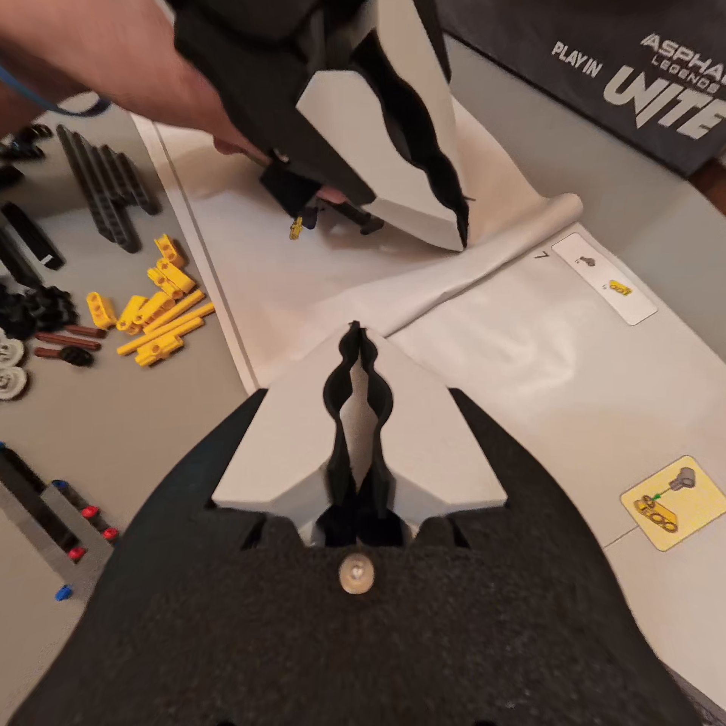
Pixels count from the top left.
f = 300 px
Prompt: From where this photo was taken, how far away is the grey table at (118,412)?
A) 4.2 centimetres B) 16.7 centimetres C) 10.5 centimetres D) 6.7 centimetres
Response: B

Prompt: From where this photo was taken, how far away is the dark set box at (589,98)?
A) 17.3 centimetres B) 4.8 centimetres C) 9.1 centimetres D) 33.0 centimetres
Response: A

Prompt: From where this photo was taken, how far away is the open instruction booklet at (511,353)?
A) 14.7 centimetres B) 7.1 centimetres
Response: A

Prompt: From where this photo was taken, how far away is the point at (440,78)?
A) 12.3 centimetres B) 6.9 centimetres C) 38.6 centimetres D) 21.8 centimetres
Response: A

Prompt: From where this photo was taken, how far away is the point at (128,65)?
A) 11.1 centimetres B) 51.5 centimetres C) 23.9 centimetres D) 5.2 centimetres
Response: A

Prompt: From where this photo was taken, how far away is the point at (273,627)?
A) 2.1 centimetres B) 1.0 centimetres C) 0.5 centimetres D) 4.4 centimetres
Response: D

